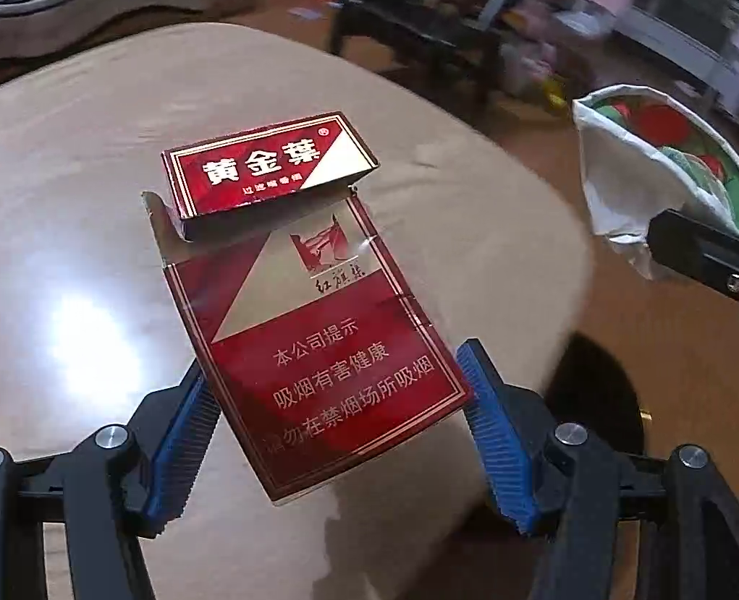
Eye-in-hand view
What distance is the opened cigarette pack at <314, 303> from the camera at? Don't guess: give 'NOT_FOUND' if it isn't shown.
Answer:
~103 mm
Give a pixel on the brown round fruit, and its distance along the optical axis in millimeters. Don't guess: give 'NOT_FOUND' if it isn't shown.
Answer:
NOT_FOUND
